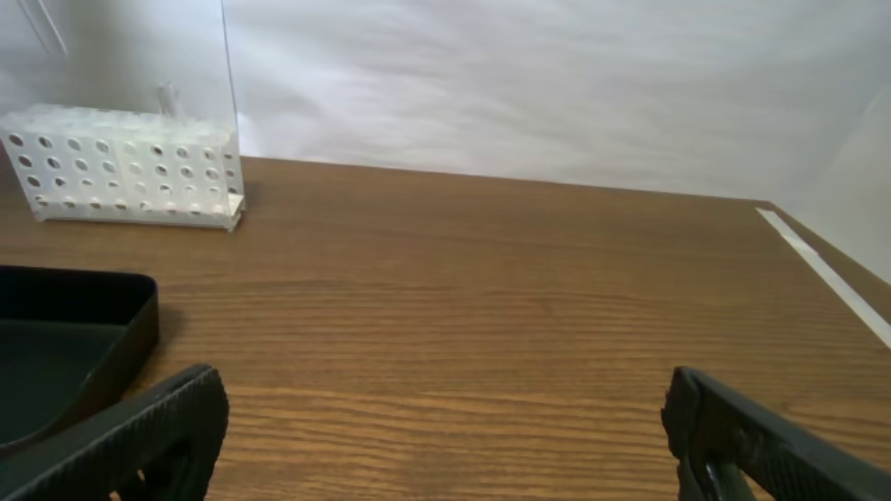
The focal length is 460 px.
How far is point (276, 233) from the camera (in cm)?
45.4
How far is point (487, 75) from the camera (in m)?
0.561
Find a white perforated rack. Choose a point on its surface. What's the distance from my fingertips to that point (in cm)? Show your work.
Where the fingertips would meet: at (448, 389), depth ~ 9.8 cm
White perforated rack: at (113, 166), depth ~ 41.0 cm
Forward = object depth - fingertip depth = 41.0 - 9.8 = 31.2 cm
Right of the fingertips ~ -30.3 cm
Down from the fingertips ~ -11.0 cm
Straight-line distance = sqrt(forward**2 + right**2 + down**2) = sqrt(31.2**2 + (-30.3)**2 + (-11.0)**2) = 44.9 cm
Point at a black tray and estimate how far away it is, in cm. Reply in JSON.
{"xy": [78, 315], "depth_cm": 32.0}
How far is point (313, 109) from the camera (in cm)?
57.6
